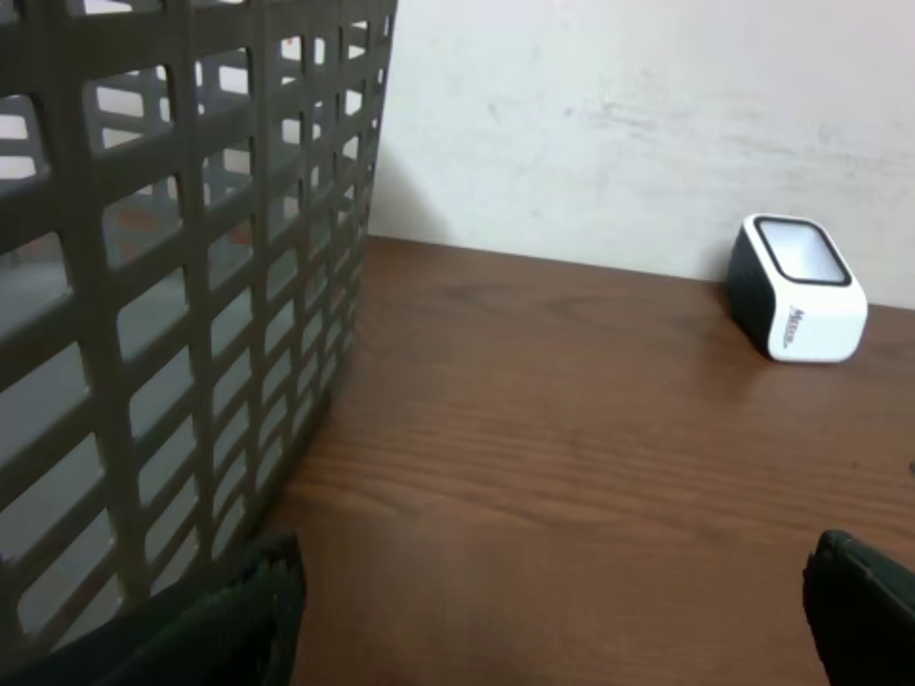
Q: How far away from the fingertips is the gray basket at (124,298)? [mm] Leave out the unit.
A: 104
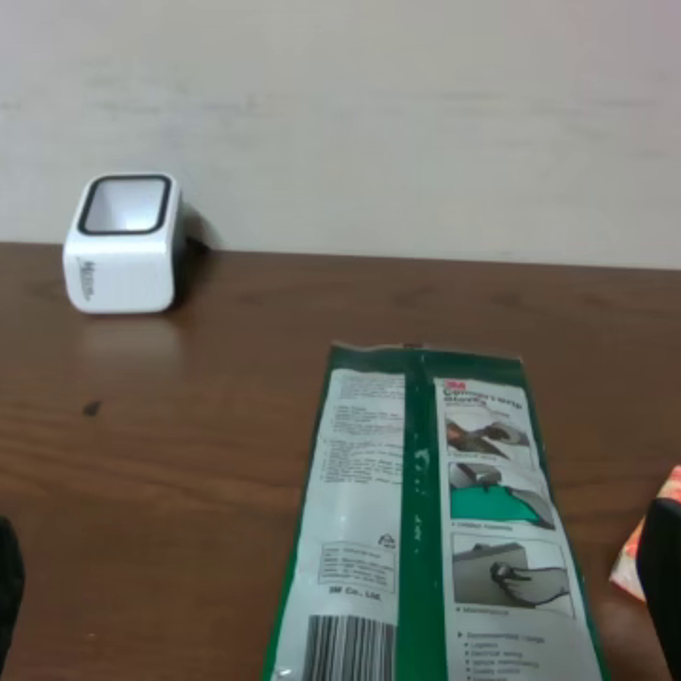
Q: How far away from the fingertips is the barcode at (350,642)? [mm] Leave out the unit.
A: 175
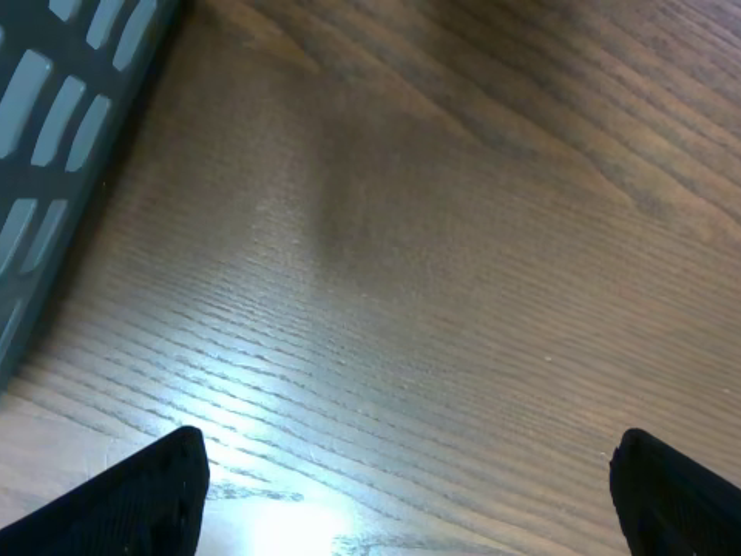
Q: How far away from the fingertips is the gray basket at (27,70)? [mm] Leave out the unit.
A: 120
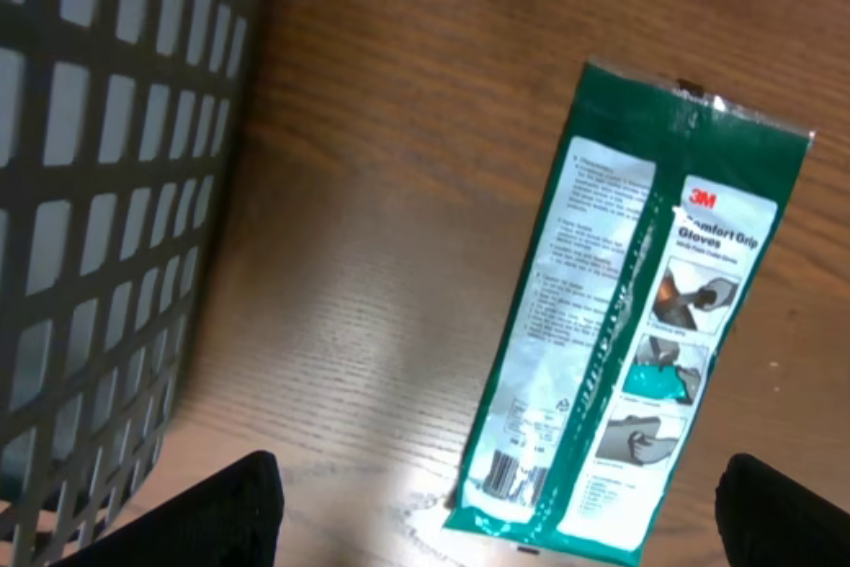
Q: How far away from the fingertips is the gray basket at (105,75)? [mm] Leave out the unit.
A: 153
